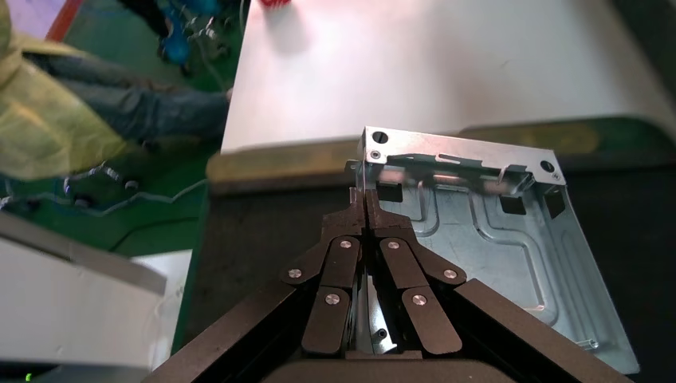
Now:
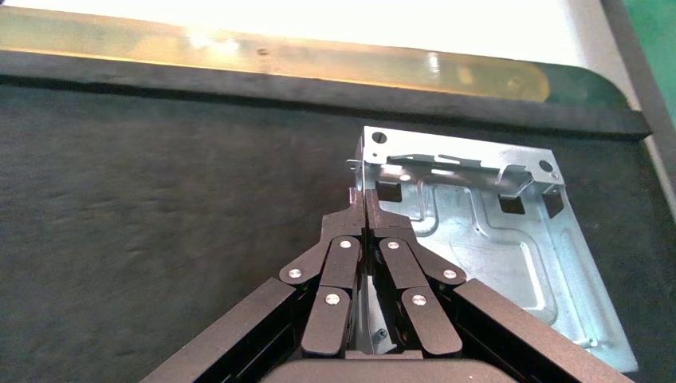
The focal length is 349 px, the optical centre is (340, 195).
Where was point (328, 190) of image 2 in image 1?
hidden
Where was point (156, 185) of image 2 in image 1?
hidden
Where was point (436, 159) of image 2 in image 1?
moved
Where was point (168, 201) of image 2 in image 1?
hidden
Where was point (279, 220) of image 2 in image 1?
hidden
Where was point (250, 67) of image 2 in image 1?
hidden
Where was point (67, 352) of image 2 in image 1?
hidden
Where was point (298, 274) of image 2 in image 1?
on the gripper
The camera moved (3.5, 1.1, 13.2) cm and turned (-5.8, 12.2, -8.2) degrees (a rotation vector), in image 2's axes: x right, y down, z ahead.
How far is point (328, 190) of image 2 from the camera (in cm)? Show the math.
Match in image 1: hidden, so can't triangulate
Depth by eye ≈ 22.0 cm
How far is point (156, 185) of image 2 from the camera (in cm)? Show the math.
Match in image 1: hidden, so can't triangulate
Depth by eye ≈ 20.7 cm
